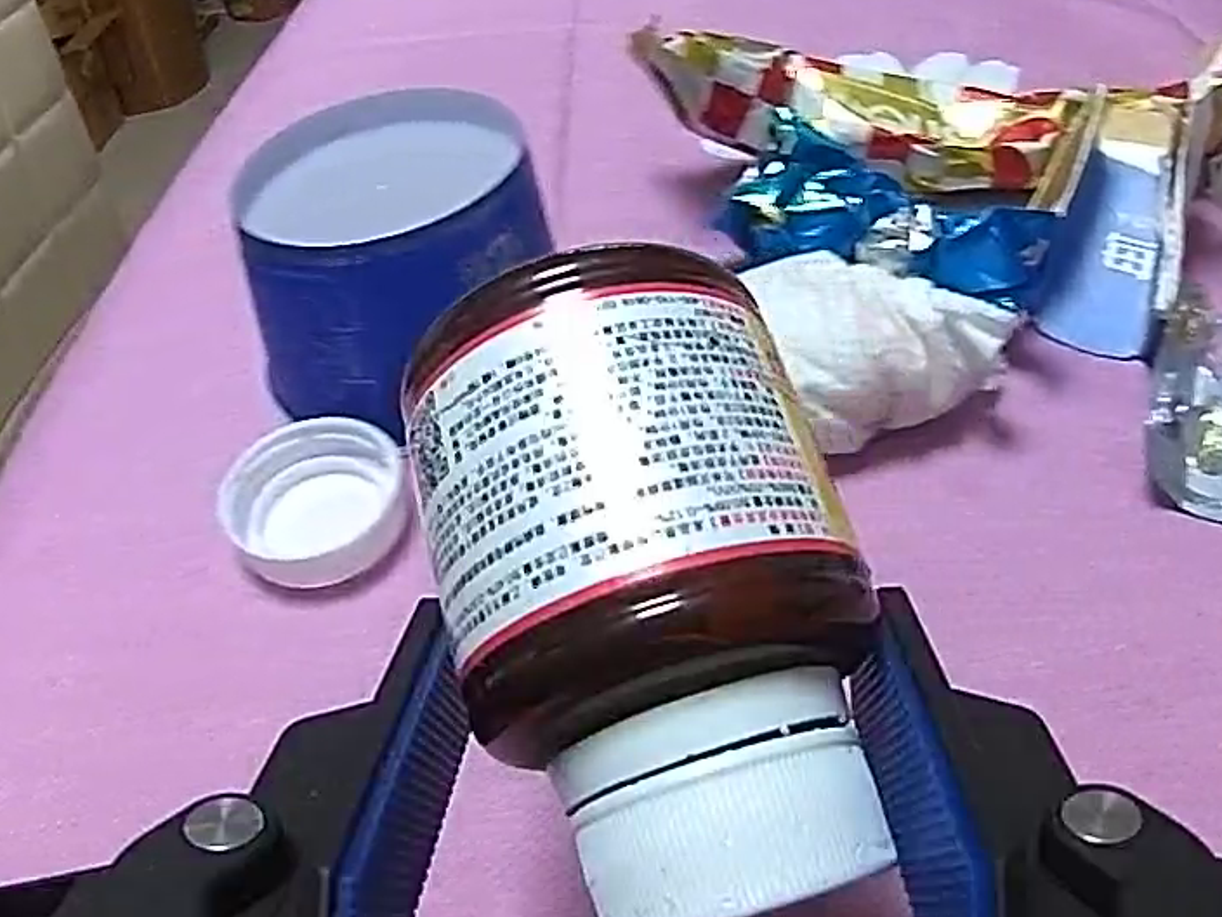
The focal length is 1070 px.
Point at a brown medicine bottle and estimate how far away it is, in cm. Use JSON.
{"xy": [656, 591], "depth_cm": 9.2}
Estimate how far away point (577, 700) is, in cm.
9.2
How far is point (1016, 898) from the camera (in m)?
0.07
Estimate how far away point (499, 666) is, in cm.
9.5
